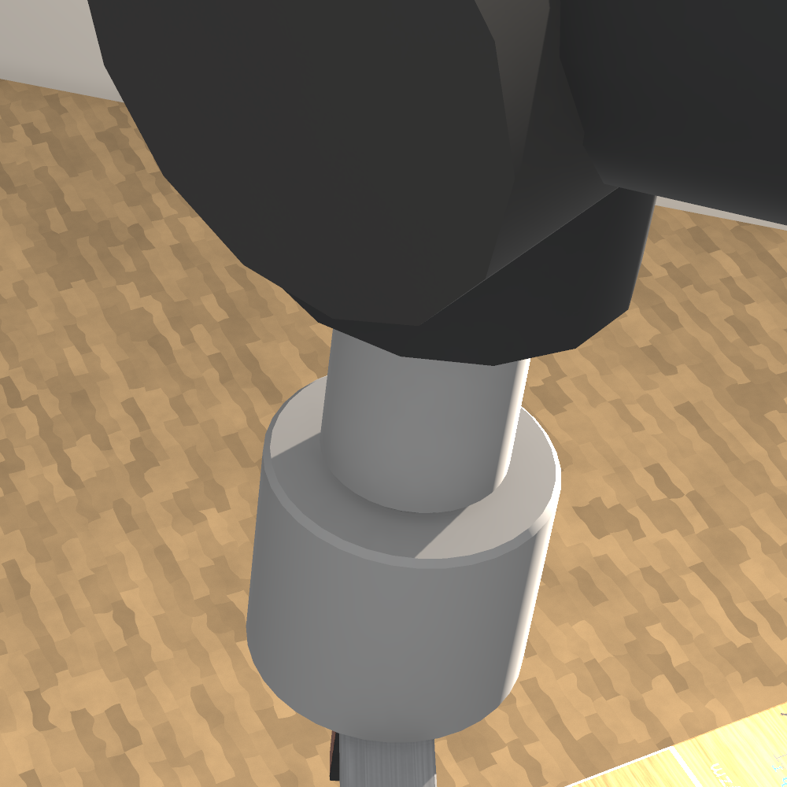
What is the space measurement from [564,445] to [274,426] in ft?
6.510

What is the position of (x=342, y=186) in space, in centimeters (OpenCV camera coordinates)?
(-0.9, -3.6, 36.4)

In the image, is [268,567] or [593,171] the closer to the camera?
[593,171]

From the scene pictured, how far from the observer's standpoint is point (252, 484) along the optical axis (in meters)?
2.400

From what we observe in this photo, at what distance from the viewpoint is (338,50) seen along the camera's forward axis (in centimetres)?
34.7

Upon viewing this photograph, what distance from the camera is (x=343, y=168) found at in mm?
362

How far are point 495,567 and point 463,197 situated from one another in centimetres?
13.4

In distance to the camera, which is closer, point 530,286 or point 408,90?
point 408,90

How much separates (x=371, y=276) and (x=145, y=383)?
218.1 centimetres

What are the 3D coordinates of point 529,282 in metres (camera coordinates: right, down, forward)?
(0.025, -0.021, 0.395)

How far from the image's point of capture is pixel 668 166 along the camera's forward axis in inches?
13.12

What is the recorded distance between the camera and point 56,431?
2.469m

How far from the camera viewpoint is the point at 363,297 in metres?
0.376

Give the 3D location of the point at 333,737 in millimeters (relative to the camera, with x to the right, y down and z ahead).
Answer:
(-16, 92, 573)

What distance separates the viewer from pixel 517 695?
7.097ft

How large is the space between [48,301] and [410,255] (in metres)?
2.335

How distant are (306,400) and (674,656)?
176.6 cm

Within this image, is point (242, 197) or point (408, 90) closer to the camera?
point (408, 90)

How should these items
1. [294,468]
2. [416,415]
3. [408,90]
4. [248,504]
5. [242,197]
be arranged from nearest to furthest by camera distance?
[408,90] → [242,197] → [416,415] → [294,468] → [248,504]

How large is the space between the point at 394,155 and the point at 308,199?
0.028 metres

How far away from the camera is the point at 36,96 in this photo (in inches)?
118.25

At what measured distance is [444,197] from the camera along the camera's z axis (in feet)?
1.137

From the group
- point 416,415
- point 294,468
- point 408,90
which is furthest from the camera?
point 294,468
